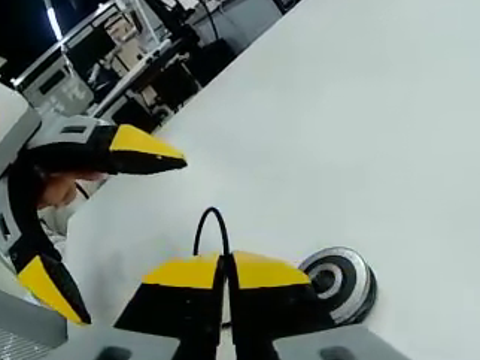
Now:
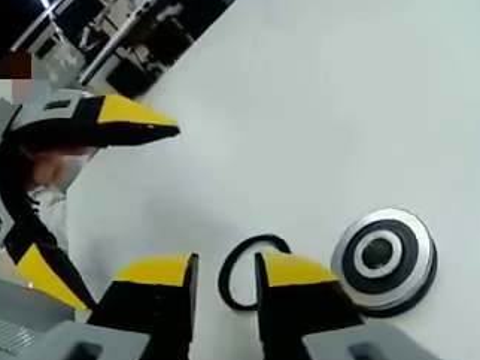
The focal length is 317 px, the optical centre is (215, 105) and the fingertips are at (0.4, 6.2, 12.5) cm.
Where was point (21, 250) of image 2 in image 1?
[24, 261]
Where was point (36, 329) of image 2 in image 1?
[30, 338]
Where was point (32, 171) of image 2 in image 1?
[43, 190]
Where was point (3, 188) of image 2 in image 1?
[14, 202]
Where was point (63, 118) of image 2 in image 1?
[78, 143]
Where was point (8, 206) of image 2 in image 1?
[17, 219]
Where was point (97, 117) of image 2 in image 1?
[110, 145]
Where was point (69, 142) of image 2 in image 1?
[81, 167]
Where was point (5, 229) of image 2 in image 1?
[11, 239]
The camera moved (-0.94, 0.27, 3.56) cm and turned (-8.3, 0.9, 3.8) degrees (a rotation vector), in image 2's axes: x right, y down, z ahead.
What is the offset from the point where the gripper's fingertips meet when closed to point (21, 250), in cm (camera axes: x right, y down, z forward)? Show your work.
Match in image 1: (24, 261)
Lens distortion: too large to triangulate
Estimated depth ≈ 13.8 cm
Right of the camera ≈ -10.7 cm
Down from the camera ≈ 8.0 cm
From the fingertips = (right, down, depth) - fingertips = (-10.7, 8.0, 13.8) - (0.4, 6.2, 12.5) = (-11.1, 1.8, 1.3) cm
Between the fingers? no
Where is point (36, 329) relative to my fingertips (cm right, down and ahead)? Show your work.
Match in image 1: (30, 338)
Lens distortion: too large to triangulate
Estimated depth ≈ 20.2 cm
Right of the camera ≈ -16.5 cm
Down from the camera ≈ 20.5 cm
From the fingertips = (right, down, depth) - fingertips = (-16.5, 20.5, 20.2) - (0.4, 6.2, 12.5) = (-16.9, 14.3, 7.7) cm
Between the fingers? no
